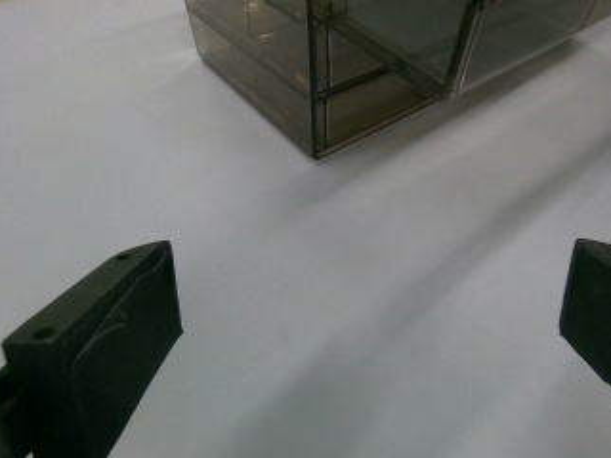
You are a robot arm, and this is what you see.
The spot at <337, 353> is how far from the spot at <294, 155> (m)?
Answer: 0.11 metres
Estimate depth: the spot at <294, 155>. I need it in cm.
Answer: 22 centimetres
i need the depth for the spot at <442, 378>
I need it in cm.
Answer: 14 centimetres
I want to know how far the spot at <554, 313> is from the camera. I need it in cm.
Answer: 16 centimetres
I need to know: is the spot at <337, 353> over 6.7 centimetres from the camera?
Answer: Yep
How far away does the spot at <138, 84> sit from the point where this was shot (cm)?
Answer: 26 centimetres
